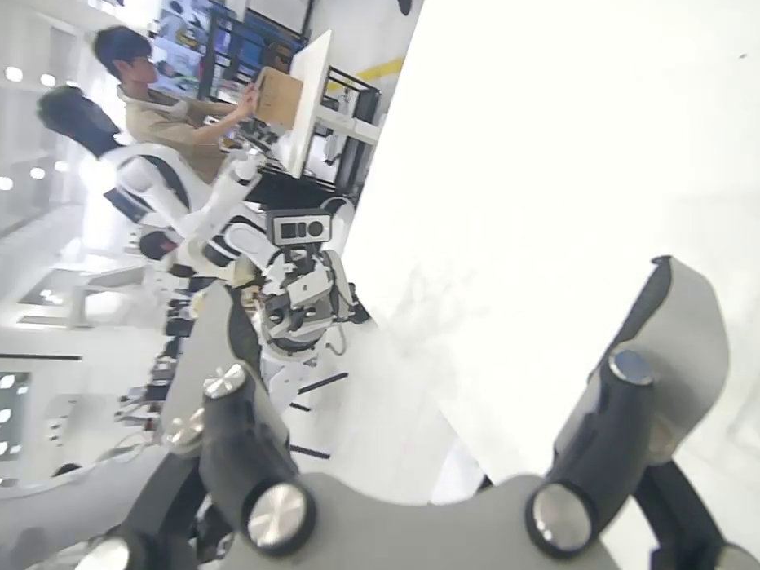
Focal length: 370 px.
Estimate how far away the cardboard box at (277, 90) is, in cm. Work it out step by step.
Real size: about 22.7 cm
Opposite edges: (270, 124), (281, 72)
Size in the image = sqrt((281 - 270)^2 + (124 - 72)^2) = 53 px
Distance = focal length * real size / size in the image = 370 * 22.7 / 53 = 158.5 cm
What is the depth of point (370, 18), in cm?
270.1
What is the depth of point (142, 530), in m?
0.07
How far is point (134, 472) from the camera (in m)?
0.53
